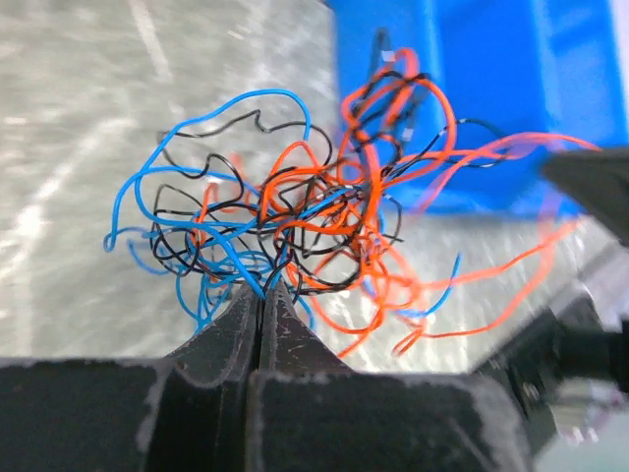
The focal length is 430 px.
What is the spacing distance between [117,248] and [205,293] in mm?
66

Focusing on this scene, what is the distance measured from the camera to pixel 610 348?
1.517 feet

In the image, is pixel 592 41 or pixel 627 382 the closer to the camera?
pixel 627 382

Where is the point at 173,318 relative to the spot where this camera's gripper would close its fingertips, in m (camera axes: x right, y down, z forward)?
(-0.078, 0.037, 0.130)

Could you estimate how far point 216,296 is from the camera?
0.296 m

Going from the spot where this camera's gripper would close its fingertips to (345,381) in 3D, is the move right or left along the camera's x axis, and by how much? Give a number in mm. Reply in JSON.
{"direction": "right", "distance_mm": 19}

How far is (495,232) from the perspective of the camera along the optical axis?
49.4cm

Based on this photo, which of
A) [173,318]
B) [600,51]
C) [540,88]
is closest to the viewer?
[173,318]

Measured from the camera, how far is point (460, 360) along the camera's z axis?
1.422 feet

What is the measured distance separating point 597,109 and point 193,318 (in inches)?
18.41

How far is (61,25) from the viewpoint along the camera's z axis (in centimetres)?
26.1

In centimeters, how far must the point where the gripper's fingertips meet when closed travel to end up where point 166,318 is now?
15.6

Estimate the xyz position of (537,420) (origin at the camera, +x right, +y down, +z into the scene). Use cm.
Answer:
(24.7, 20.5, 48.5)

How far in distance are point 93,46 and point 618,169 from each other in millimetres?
316

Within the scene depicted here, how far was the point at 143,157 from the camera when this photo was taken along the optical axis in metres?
0.280

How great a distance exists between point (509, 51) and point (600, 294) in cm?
39.7

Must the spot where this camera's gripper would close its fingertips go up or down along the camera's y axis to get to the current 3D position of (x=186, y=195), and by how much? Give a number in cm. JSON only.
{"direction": "up", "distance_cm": 4.7}

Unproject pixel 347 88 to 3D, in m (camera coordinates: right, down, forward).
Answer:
(0.028, -0.128, 0.372)

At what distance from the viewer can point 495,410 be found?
0.033 m

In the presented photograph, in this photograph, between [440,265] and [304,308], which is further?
[440,265]

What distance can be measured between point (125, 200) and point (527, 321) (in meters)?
0.456

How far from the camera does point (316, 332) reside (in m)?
0.342

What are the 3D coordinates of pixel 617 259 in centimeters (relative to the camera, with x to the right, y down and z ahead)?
(44.8, 3.4, 65.5)

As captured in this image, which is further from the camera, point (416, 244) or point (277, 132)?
point (416, 244)

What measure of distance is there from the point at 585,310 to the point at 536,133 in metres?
0.317

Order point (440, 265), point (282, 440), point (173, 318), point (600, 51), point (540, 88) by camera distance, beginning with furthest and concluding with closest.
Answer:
point (600, 51) > point (440, 265) > point (540, 88) > point (173, 318) > point (282, 440)

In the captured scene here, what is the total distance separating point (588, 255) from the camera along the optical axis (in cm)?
61.0
